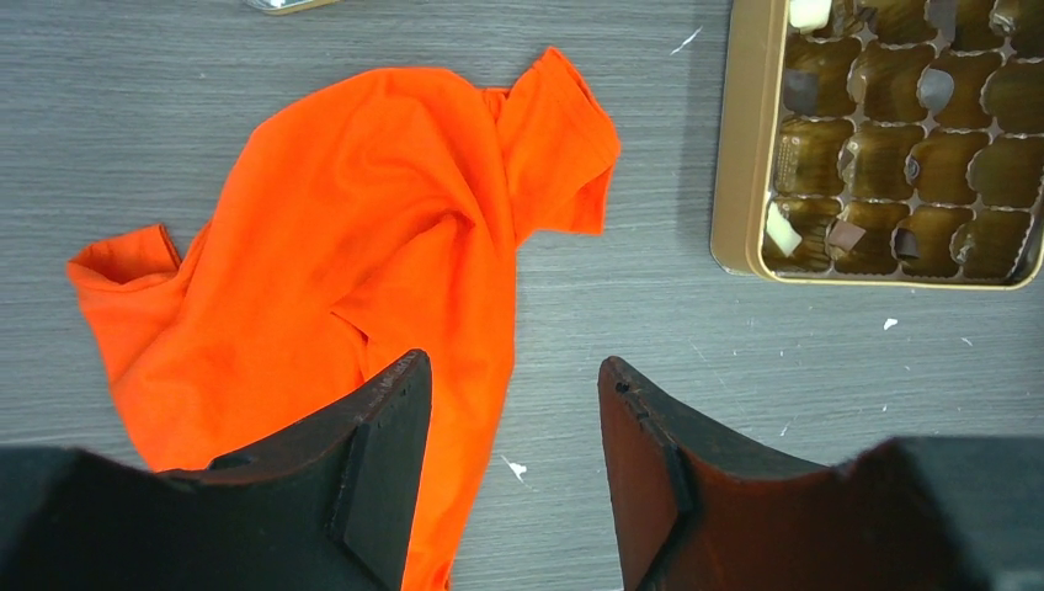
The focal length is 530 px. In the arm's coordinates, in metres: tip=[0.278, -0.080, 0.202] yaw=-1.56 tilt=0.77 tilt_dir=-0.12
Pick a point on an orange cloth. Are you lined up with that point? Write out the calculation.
Orange cloth: pixel (400, 177)
Going straight down, the gripper lands at: (482, 303)
Error right in the image ≈ -0.044 m
Error up in the image ≈ 0.068 m
Image right, in the arm's axes = (cos(yaw), sin(yaw)) = (cos(-1.56), sin(-1.56)) = (0.011, -1.000)
Image up, in the arm's axes = (-sin(yaw), cos(yaw)) = (1.000, 0.011)
Move = error right · image right + error up · image up = -0.044 · (0.011, -1.000) + 0.068 · (1.000, 0.011) = (0.068, 0.045) m
Target = tip + move = (0.278, -0.080) + (0.068, 0.045) = (0.346, -0.035) m
Distance to move = √(0.068² + 0.045²) = 0.082 m
Lined up (within 0.02 m)? 0.082 ≥ 0.02, so no
